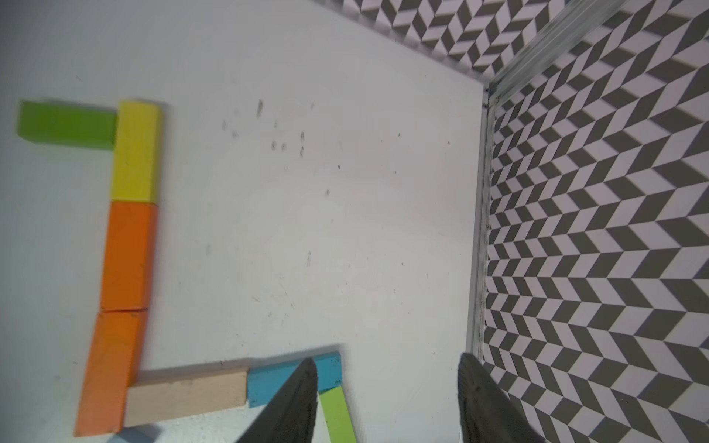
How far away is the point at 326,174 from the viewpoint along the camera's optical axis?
31.3cm

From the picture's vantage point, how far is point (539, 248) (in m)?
0.331

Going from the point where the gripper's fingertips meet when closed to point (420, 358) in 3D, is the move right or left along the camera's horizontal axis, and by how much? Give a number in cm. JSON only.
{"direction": "right", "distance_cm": 6.3}

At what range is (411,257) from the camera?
0.342 m

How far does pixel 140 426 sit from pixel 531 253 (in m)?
0.459

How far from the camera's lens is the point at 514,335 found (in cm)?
34.0

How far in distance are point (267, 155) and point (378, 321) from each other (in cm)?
23.0

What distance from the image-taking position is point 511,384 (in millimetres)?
331

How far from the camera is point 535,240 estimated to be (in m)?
0.338

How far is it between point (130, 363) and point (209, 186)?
16.1 cm

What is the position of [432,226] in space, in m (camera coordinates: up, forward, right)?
(0.004, 0.363, 0.095)

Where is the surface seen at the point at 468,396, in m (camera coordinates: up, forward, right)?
(-0.051, 0.080, 0.033)

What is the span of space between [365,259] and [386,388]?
0.148 meters

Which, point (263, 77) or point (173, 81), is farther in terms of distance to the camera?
point (263, 77)

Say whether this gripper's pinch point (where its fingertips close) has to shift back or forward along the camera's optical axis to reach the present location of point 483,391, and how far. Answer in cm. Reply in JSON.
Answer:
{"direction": "back", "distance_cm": 2.1}

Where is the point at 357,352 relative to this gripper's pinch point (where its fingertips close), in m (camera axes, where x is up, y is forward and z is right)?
(-0.087, 0.202, -0.017)

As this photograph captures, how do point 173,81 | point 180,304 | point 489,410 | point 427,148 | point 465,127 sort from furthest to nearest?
point 465,127 > point 427,148 > point 173,81 > point 180,304 > point 489,410

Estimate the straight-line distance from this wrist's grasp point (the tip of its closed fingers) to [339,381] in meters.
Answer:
0.213

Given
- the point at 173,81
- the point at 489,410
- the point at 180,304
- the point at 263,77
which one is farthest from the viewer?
the point at 263,77

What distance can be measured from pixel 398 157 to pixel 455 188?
0.106 meters

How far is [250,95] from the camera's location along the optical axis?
0.965 ft

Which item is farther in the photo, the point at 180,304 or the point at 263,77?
the point at 263,77

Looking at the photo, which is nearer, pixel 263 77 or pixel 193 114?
pixel 193 114

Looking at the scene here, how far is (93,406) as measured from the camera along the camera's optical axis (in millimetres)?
199

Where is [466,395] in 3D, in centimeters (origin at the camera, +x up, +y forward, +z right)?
(-5.2, 8.4, 3.3)

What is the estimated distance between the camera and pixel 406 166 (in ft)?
1.182

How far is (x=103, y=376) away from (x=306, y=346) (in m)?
0.166
